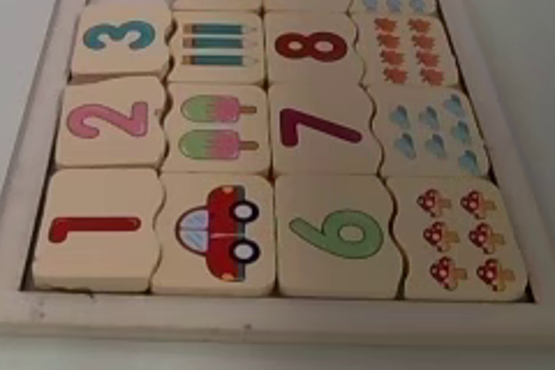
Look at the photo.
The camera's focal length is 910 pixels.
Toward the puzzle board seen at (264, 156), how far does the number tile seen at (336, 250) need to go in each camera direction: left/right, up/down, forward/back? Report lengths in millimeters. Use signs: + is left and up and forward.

15, 19, 24

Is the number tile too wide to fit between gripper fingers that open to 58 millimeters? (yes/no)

no

